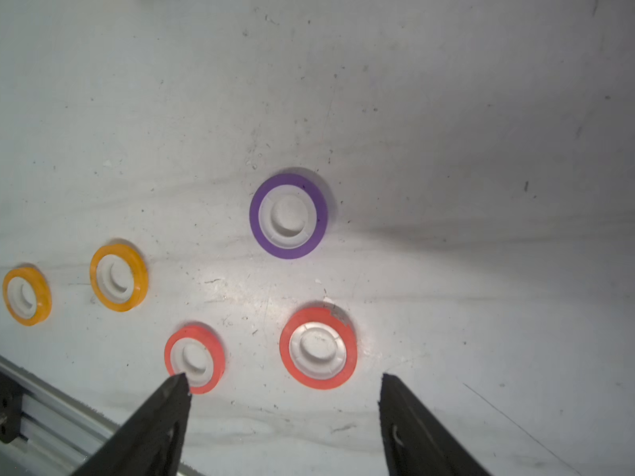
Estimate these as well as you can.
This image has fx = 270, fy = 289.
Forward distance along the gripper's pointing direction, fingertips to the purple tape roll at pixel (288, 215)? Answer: 10.9 centimetres
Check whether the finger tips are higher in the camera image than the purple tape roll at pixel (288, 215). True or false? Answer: False
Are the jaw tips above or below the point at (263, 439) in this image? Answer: Above
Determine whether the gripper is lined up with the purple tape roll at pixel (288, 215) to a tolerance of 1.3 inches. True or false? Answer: True
